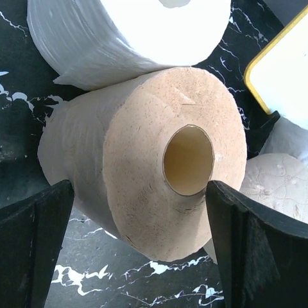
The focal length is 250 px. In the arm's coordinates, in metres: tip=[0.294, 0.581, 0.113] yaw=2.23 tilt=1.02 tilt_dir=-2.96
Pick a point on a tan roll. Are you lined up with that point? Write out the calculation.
Tan roll: pixel (133, 128)
Going straight down, the gripper lands at: (139, 184)
Offset right in the picture ≈ -0.018 m
Offset up in the picture ≈ 0.030 m
Picture right, in the arm's axes = (cos(yaw), sin(yaw)) = (cos(2.23), sin(2.23)) = (-0.612, 0.790)
Picture up, in the arm's axes = (-sin(yaw), cos(yaw)) = (-0.790, -0.612)
Move = offset right · picture right + offset up · picture up = -0.018 · (-0.612, 0.790) + 0.030 · (-0.790, -0.612) = (-0.013, -0.033) m
Target = tip + move = (0.294, 0.581) + (-0.013, -0.033) = (0.281, 0.548) m
Distance to move = √((-0.013)² + (-0.033)²) = 0.035 m
Lined up (within 0.02 m)? 0.035 ≥ 0.02, so no
